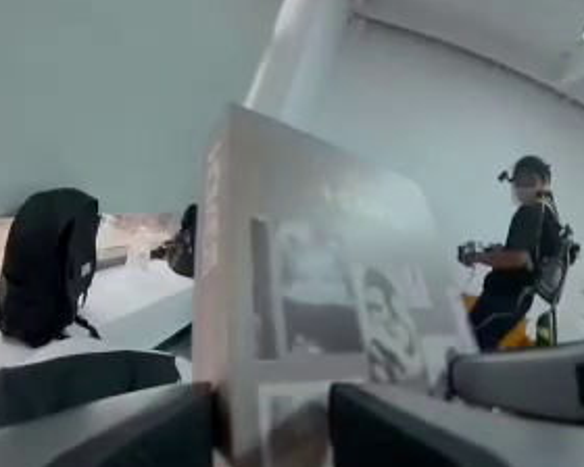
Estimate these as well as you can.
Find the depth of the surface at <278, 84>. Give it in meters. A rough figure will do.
1.8
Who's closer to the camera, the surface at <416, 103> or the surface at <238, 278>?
surface at <238, 278>
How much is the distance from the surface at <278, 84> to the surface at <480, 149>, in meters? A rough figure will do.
1.9
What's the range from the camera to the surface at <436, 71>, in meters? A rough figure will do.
2.5
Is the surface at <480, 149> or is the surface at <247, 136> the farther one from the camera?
surface at <480, 149>
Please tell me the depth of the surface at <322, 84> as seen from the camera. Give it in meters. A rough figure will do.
2.4
